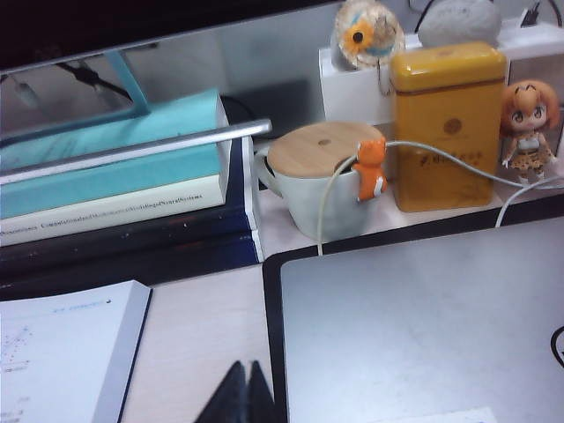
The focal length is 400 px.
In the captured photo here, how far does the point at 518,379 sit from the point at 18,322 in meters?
0.344

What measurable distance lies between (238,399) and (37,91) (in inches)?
19.95

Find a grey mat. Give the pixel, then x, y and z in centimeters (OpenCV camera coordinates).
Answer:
(423, 327), at (8.0, 6.9, 23.6)

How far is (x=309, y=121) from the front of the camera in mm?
576

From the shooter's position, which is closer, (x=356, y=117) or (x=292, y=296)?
(x=292, y=296)

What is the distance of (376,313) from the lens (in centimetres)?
25.1

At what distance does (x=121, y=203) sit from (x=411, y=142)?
9.96 inches

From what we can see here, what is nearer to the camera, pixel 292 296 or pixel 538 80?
pixel 292 296

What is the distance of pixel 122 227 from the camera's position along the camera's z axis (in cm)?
34.9

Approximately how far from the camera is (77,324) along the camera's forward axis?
0.307 m

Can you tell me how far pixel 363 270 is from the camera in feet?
0.932

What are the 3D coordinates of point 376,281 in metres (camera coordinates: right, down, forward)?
(0.061, 0.049, 0.273)

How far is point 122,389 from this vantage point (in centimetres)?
26.6

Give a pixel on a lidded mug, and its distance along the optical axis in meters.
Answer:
(313, 189), 0.320 meters

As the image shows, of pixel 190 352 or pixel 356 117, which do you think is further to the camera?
pixel 356 117

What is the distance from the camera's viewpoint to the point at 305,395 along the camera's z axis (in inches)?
8.42

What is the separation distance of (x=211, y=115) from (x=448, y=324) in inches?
11.62

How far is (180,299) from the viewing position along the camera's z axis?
0.332 m

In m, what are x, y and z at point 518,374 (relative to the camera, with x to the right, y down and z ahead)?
(0.117, 0.083, 0.203)
